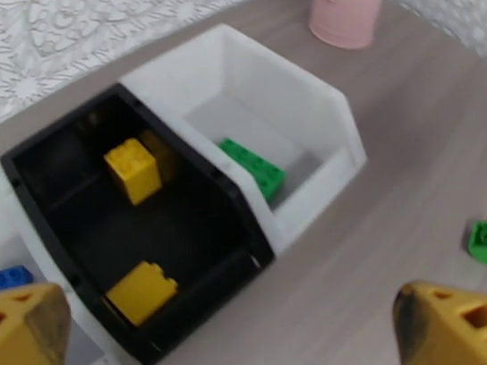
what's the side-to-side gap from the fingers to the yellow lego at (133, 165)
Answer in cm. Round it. Left: 7 cm
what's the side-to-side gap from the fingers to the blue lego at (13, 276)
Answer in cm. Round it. Left: 17 cm
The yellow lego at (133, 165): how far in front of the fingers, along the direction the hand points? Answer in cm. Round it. About 19 cm
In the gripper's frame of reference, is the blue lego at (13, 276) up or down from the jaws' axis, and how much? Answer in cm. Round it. Down: 13 cm
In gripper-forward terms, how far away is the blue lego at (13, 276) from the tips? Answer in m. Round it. About 0.10 m
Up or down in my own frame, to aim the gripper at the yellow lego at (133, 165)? Down
